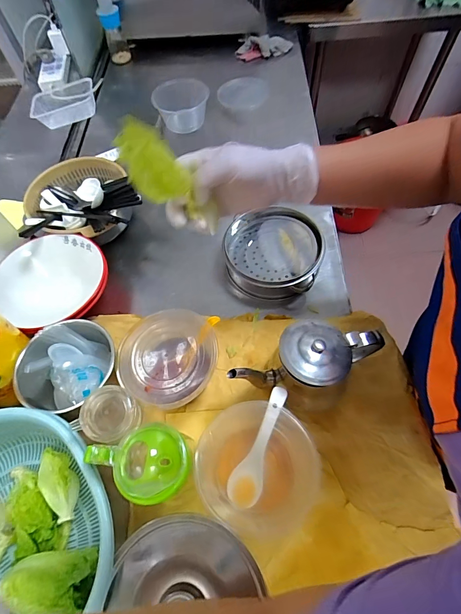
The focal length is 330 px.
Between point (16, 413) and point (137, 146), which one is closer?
point (137, 146)

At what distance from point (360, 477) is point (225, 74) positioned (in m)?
1.203

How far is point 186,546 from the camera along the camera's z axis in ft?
1.209

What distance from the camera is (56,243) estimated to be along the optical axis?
2.155 feet

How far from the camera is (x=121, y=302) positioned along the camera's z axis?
64.9 cm

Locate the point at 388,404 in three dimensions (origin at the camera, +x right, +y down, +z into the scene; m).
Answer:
(0.239, 0.148, 0.503)

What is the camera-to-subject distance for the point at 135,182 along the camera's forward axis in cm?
31.9

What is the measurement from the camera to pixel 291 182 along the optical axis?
36.3 centimetres

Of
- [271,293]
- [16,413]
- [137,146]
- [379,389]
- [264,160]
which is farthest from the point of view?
[271,293]

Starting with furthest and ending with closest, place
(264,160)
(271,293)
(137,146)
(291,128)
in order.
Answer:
(291,128)
(271,293)
(264,160)
(137,146)

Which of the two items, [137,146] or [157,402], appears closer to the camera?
[137,146]

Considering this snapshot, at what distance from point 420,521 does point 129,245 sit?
692mm

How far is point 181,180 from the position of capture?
32.7cm

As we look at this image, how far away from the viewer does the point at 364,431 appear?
1.607 feet

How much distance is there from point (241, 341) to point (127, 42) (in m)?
1.273

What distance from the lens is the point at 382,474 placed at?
46.6 cm

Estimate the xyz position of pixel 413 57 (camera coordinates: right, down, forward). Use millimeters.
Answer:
(1065, -1457, 1932)

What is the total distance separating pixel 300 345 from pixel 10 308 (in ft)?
1.767

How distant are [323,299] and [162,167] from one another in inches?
16.27

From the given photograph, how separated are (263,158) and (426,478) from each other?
472mm

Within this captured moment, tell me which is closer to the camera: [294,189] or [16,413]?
[294,189]

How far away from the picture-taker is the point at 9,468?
478mm

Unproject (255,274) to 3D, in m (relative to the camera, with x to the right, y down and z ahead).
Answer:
(0.049, -0.063, 0.650)
